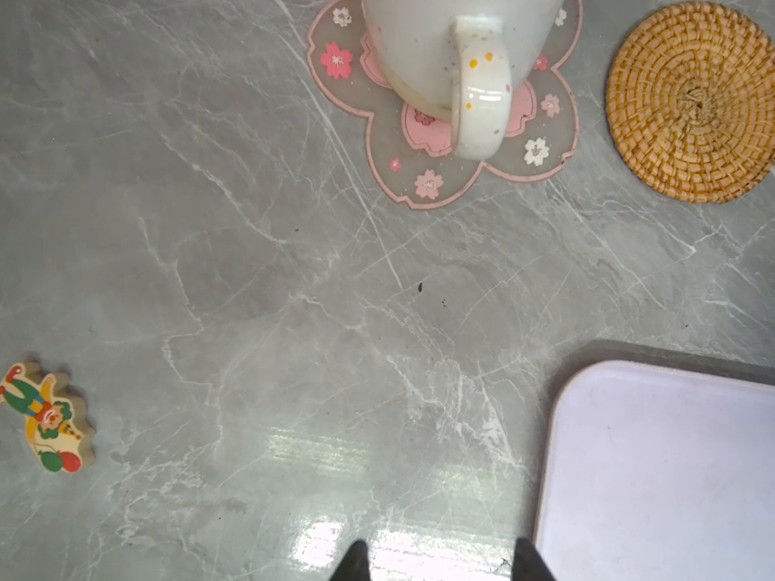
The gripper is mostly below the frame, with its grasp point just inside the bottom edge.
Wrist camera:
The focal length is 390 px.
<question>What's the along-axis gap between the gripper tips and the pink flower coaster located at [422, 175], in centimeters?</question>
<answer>around 16.8 centimeters</answer>
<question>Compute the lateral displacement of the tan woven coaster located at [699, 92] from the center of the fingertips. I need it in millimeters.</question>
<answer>right: 146 millimeters</answer>
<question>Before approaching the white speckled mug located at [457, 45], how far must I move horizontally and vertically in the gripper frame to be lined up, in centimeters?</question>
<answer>right: 0.5 centimeters, then up: 11.1 centimeters</answer>
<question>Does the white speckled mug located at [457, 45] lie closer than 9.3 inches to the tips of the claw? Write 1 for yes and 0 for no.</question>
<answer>1</answer>
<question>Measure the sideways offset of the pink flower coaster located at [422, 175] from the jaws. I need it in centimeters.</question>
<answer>left: 1.2 centimeters</answer>
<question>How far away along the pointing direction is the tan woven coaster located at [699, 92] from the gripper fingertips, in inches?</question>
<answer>around 7.7 inches</answer>
